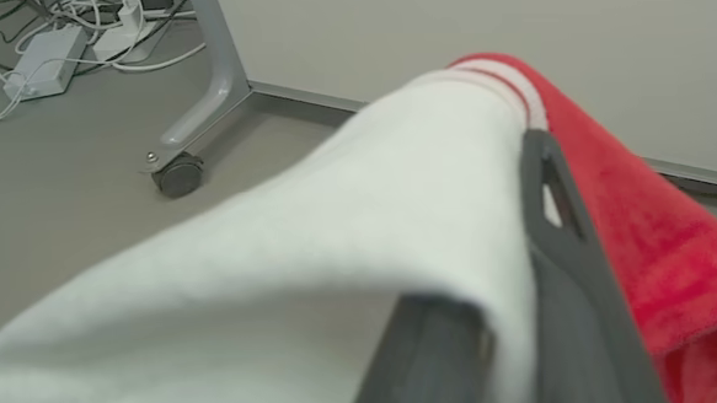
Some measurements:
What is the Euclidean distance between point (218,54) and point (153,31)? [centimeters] 42.0 cm
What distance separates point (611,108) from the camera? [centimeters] 66.0 cm
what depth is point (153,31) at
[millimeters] 1289 mm
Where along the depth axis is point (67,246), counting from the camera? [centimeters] 91.2 cm
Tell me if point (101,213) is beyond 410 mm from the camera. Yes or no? yes
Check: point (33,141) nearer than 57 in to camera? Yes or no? yes
